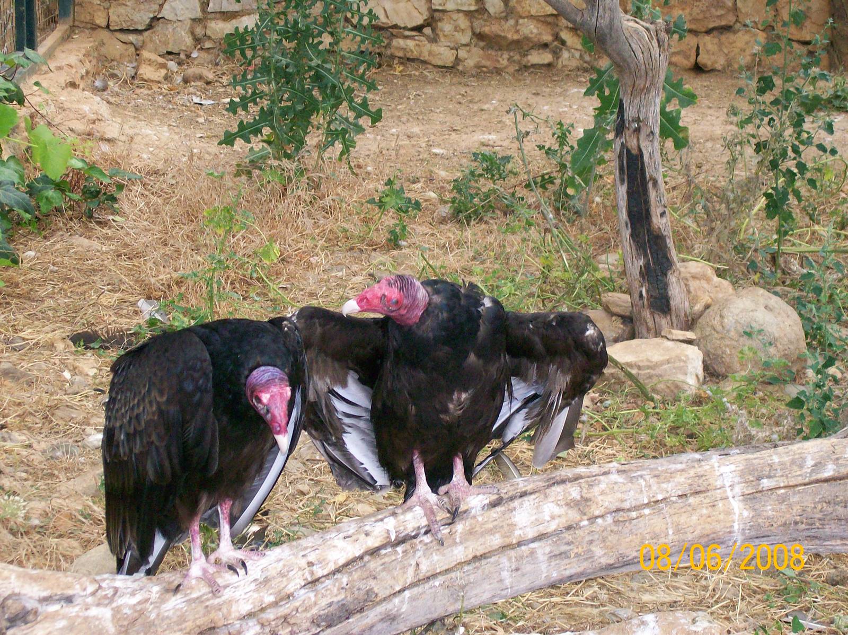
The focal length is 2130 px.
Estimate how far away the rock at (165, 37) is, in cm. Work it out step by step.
Opposite edges: (142, 41), (194, 41)
Real size ~ 19.8 cm
Apparent size = 194 - 142 = 52 px
Depth = focal length * real size / apparent size = 2130 * 19.8 / 52 = 811.0 cm
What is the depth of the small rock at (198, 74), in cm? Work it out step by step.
Opposite edges: (182, 76), (215, 78)
Real size ~ 12.1 cm
Apparent size = sqrt((215 - 182)**2 + (78 - 76)**2) = 33 px
Depth = focal length * real size / apparent size = 2130 * 12.1 / 33 = 781.0 cm
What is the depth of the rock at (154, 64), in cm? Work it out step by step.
Opposite edges: (137, 68), (168, 68)
Real size ~ 11.4 cm
Apparent size = 168 - 137 = 31 px
Depth = focal length * real size / apparent size = 2130 * 11.4 / 31 = 783.3 cm
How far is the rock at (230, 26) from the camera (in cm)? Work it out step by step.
Opposite edges: (205, 29), (254, 23)
Real size ~ 19.8 cm
Apparent size = sqrt((254 - 205)**2 + (29 - 23)**2) = 49 px
Depth = focal length * real size / apparent size = 2130 * 19.8 / 49 = 860.7 cm
